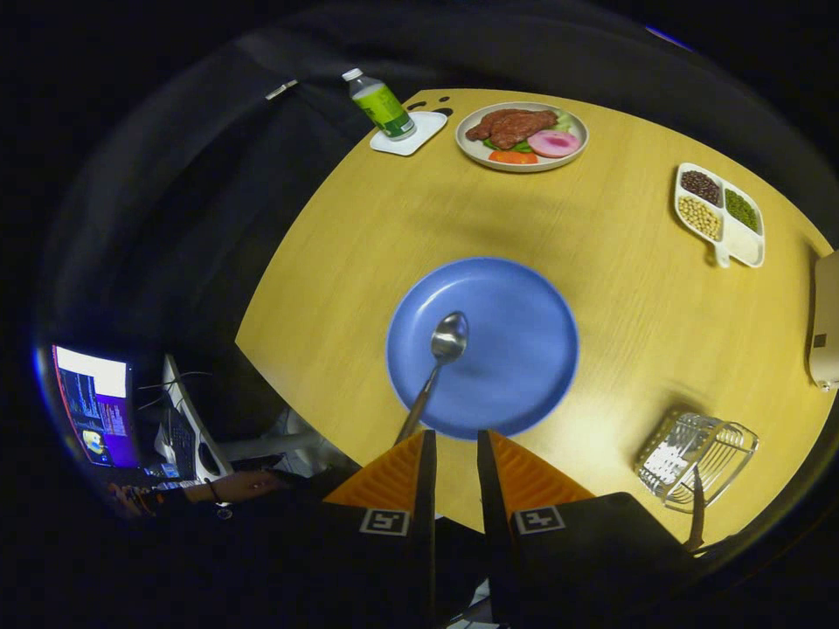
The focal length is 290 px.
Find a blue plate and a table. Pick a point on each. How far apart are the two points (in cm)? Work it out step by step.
Blue plate: at (529, 305), depth ≈ 30.0 cm
Table: at (626, 261), depth ≈ 28.6 cm
Gap across the image ≈ 13.5 cm
Depth gap = 30.0 - 28.6 = 1.4 cm
Total distance = √(gap across the image² + depth gap²) = √(13.5² + 1.4²) = 13.6 cm
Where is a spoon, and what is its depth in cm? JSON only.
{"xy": [440, 358], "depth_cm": 31.7}
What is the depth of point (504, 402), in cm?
29.0
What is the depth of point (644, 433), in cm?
24.5
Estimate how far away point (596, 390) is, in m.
0.273
